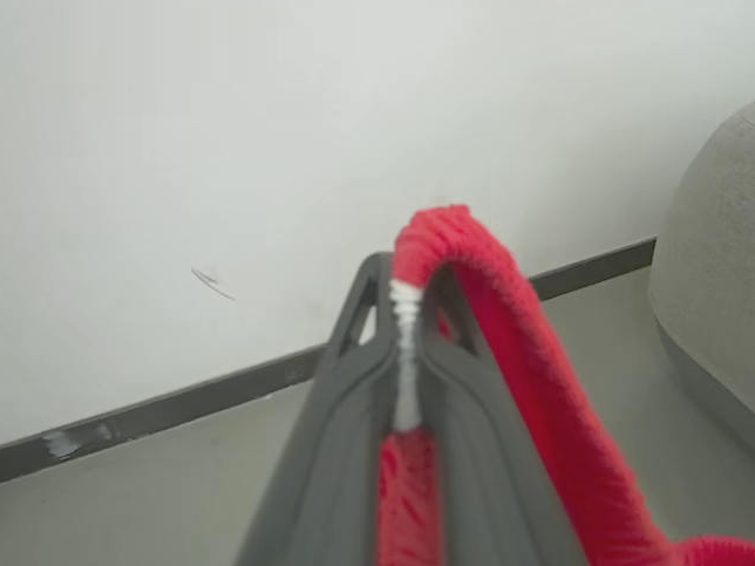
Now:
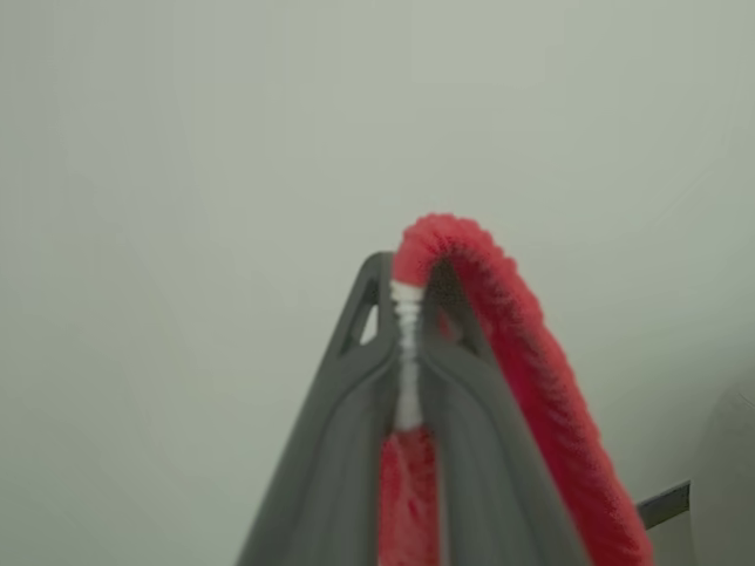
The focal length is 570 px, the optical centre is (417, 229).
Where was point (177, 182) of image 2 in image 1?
out of view
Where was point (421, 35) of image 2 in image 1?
out of view
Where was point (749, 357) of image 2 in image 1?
[730, 112]
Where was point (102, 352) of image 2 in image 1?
out of view
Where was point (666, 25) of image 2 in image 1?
out of view
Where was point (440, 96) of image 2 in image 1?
out of view
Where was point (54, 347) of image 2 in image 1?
out of view
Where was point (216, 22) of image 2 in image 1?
out of view
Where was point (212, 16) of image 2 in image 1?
out of view
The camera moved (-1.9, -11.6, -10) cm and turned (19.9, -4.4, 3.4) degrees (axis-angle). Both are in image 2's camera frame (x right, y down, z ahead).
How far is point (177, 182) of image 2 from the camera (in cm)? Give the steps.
In image 1: out of view, so can't triangulate
Depth by eye ~ 57.0 cm
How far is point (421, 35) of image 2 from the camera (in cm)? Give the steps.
In image 1: out of view, so can't triangulate
Depth by eye ~ 61.4 cm
